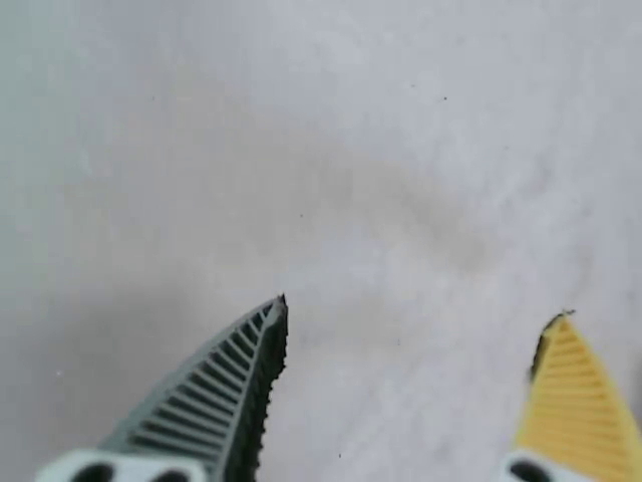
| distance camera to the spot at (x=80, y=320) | 6.7 inches |
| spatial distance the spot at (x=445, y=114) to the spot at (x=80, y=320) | 6.0 inches |
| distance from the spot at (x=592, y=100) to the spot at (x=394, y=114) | 2.7 inches |
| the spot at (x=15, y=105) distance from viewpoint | 6.8 inches |
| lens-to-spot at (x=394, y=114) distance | 6.4 inches |
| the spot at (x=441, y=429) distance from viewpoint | 6.3 inches |
